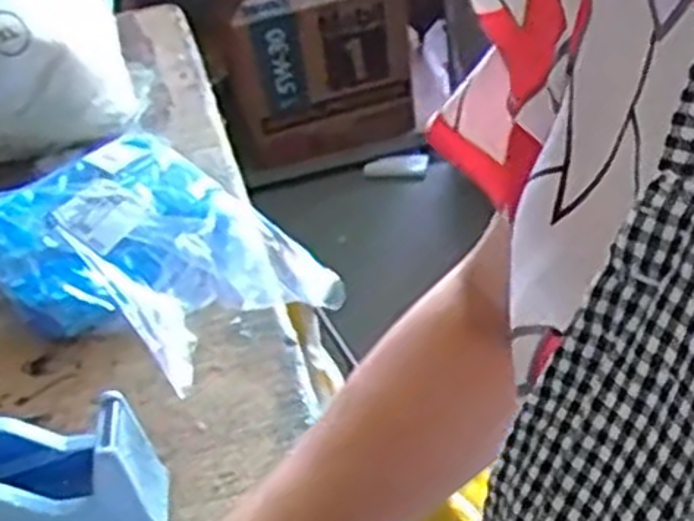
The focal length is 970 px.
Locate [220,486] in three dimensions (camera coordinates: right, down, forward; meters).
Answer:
(-0.088, 0.160, 0.682)

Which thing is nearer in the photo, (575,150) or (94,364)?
(575,150)

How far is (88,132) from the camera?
1.058 m

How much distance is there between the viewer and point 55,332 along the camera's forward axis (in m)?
0.803

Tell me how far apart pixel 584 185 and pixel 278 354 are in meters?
0.580

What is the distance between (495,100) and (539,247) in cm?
10.8

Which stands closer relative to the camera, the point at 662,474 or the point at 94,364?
the point at 662,474

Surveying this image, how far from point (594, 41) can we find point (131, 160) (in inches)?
27.90

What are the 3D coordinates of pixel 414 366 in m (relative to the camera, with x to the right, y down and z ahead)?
(0.029, 0.045, 0.410)

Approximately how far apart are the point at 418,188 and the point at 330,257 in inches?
11.55

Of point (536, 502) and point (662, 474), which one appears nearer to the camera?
point (662, 474)

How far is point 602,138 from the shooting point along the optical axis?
22.3cm

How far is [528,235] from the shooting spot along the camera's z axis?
0.758 feet

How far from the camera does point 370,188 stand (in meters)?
2.252

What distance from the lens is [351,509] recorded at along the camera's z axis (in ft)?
1.313

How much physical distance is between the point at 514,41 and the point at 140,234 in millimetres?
575

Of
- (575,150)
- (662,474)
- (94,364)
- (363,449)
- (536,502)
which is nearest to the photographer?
(662,474)

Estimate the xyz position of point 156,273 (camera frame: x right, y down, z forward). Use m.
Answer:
(-0.147, 0.012, 0.767)

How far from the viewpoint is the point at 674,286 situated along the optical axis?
0.178 meters

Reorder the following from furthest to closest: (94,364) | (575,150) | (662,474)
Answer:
(94,364) > (575,150) > (662,474)

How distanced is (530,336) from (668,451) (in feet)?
0.150

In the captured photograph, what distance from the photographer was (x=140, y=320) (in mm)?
746

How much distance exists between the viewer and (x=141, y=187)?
0.863 meters
